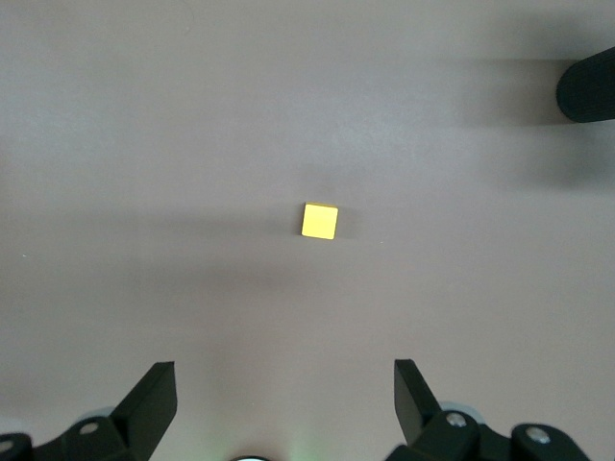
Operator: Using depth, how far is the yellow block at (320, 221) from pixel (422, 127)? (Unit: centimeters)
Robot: 22.1 cm.
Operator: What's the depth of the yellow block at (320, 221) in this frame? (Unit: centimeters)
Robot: 57.3 cm.
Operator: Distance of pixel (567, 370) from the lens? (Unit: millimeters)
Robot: 660 mm.
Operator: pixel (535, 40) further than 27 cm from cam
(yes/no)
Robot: Yes.
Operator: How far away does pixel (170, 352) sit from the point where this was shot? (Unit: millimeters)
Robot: 665 mm.
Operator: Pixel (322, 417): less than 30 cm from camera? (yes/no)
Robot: No.
